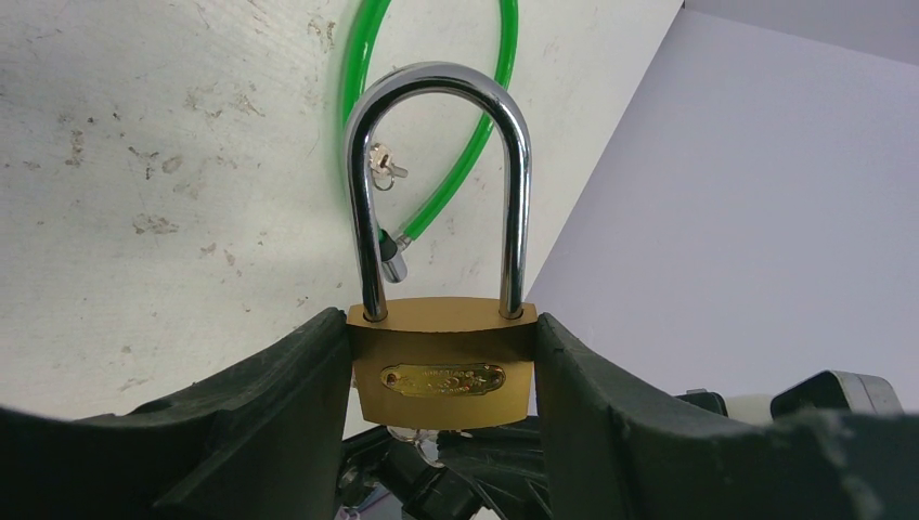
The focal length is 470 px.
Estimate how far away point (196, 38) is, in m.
0.20
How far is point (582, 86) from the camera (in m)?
0.56
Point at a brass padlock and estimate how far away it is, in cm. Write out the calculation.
Position in the image: (441, 349)
Edges: (438, 63), (443, 429)
Size in pixels = sqrt((443 - 438)^2 + (429 - 63)^2) = 366 px
Physical size ≈ 10.2 cm
Depth = focal length * physical size / size in pixels = 470 * 10.2 / 366 = 13.1 cm
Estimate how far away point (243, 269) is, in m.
0.29
